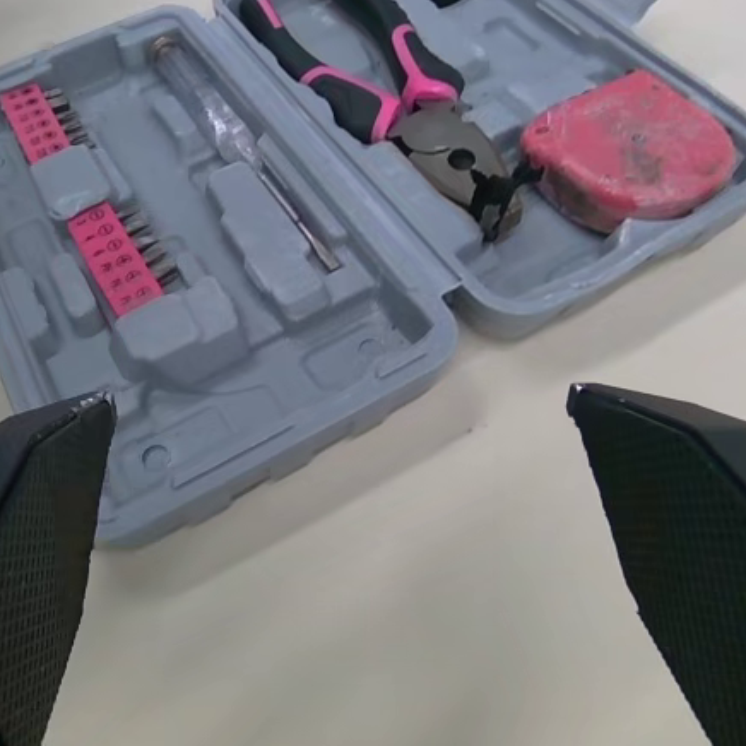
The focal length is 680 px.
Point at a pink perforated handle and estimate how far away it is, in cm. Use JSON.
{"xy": [127, 284], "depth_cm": 20.9}
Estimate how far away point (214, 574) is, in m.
0.18
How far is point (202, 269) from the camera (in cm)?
21.7
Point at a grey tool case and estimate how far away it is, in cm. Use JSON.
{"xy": [267, 358], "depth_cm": 19.9}
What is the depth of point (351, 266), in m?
0.21
